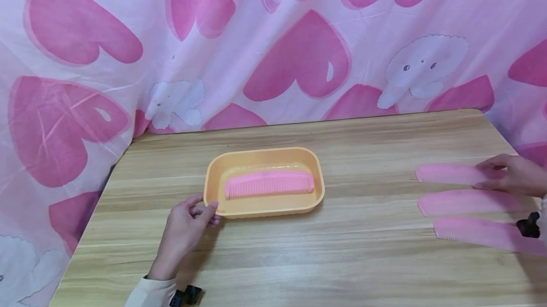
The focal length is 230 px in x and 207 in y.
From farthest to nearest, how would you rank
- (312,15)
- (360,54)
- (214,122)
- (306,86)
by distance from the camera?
(214,122)
(306,86)
(360,54)
(312,15)

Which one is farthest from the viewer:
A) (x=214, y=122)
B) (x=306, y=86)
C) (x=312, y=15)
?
(x=214, y=122)

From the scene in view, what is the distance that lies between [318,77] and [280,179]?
281 mm

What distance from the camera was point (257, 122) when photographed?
635 mm

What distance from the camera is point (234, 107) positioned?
578mm

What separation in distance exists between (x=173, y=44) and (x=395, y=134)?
22.39 inches

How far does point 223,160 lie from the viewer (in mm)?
540

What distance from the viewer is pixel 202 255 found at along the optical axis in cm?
44.7

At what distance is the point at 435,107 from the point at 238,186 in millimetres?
585

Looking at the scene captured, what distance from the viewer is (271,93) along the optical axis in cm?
56.6

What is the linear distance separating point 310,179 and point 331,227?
0.379 ft

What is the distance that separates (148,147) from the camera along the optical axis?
0.630m

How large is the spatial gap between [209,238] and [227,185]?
0.126 meters

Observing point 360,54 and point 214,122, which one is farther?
point 214,122

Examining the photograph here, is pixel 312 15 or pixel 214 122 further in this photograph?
pixel 214 122

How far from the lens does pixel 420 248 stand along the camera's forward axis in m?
0.426

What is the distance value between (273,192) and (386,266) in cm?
26.2

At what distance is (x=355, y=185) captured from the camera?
51.4 centimetres

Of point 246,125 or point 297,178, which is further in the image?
point 246,125

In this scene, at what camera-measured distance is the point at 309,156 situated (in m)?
0.501

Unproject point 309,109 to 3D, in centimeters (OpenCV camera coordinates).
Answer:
(9.7, -13.0, 60.8)

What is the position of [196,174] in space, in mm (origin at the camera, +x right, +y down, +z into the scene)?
(-190, 58, 564)

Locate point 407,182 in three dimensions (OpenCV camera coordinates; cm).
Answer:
(30.2, 7.2, 50.7)
